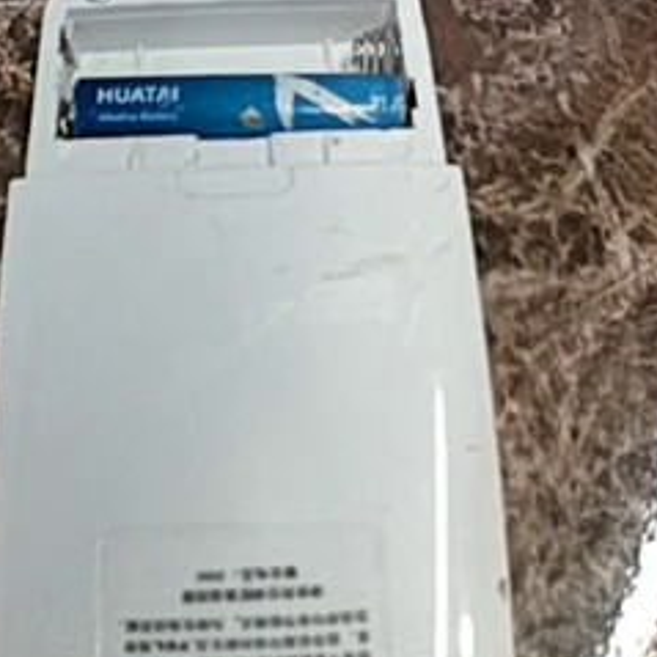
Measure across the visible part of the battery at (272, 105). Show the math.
True size ≈ 4.2 cm
Endpoints: (72, 105), (405, 105)
Apparent size = 405 - 72 = 333 px
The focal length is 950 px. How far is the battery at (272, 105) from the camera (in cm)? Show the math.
Depth = focal length * true size / apparent size = 950 * 4.2 / 333 = 12.0 cm
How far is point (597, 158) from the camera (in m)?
0.13
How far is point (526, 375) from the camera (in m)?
0.11
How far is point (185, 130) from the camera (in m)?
0.11
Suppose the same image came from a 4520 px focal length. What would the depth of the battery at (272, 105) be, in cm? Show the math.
Depth = focal length * true size / apparent size = 4520 * 4.2 / 333 = 57.0 cm
